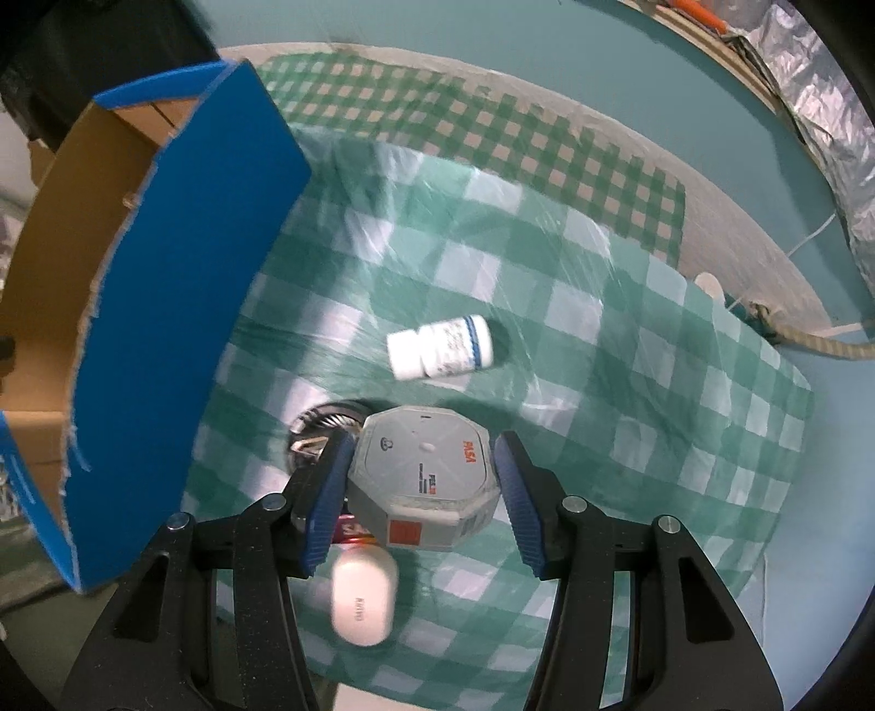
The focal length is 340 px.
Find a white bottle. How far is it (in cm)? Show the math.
Position in the image: (440, 354)
Edge pixels: (389, 361), (492, 339)
Apparent span = √((492 − 389)² + (361 − 339)²) = 105 px
True span ≈ 5.1 cm
Distance = focal length × true span / apparent span = 340 × 5.1 / 105 = 16.5 cm
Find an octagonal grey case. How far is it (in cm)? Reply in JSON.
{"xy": [427, 482], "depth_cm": 10.6}
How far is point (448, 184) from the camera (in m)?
0.195
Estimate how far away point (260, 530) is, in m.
0.064
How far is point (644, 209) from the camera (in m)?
0.517
